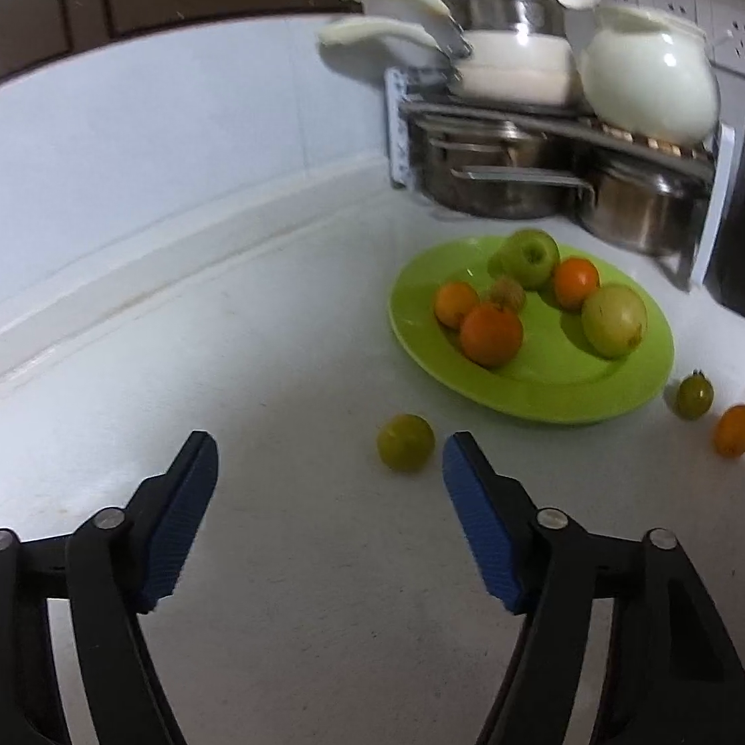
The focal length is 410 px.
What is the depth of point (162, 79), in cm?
30.2
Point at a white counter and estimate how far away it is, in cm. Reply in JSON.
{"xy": [99, 412], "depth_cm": 25.4}
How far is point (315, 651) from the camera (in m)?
0.132
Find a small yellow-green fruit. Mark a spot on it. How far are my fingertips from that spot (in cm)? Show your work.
Where the fingertips would meet: at (329, 438), depth ≈ 13.1 cm
Small yellow-green fruit: at (404, 441), depth ≈ 19.2 cm
Forward = object depth − fingertip depth = 19.2 − 13.1 = 6.1 cm
Right of the fingertips ≈ 3.6 cm
Down from the fingertips ≈ 1.8 cm
Total distance = √(forward² + right² + down²) = √(6.1² + 3.6² + 1.8²) = 7.3 cm
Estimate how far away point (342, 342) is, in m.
0.291
